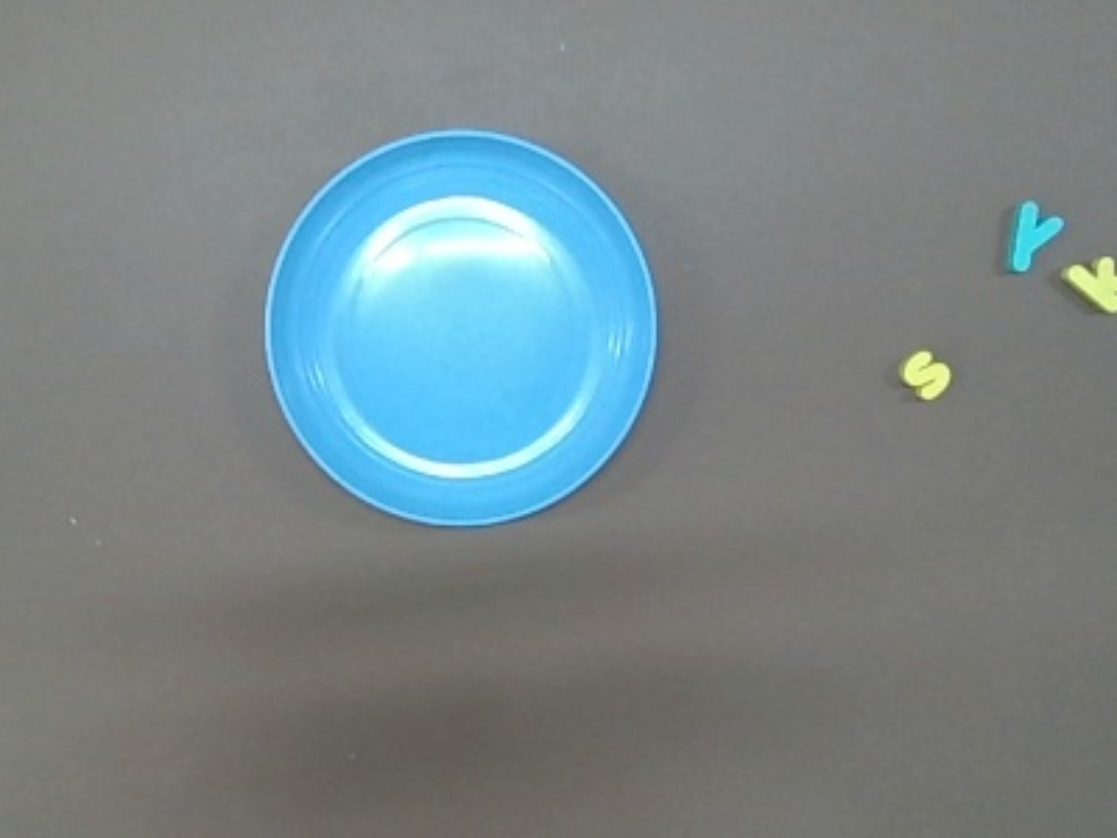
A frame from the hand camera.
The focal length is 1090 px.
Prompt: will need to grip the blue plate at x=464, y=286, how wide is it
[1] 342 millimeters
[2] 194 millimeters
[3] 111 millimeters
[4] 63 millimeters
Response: [2]

